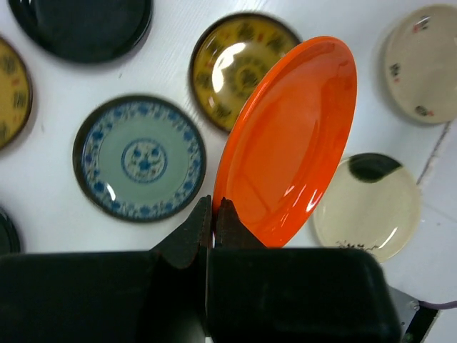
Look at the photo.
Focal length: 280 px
- In a per-half count of items, which half's total, left or right, does the black plate at pixel (83, 31) add to?
1) right
2) left
- 2)
- From the viewpoint of someone looking back toward the camera, is the black plate at pixel (83, 31) on their right or left?
1) left
2) right
- 2)
